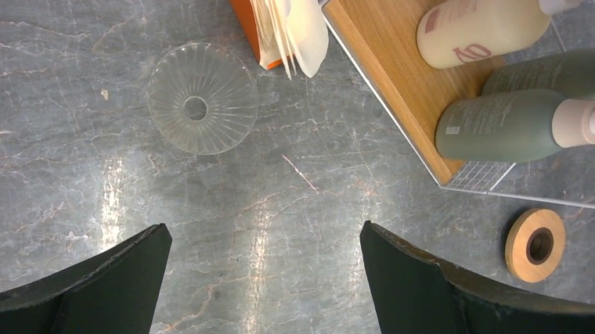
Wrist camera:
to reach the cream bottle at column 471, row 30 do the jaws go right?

Yep

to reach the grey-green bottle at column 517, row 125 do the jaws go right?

Yep

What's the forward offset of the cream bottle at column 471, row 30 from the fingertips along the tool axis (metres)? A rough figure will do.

About 0.27 m

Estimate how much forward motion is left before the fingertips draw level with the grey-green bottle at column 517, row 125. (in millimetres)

About 193 mm

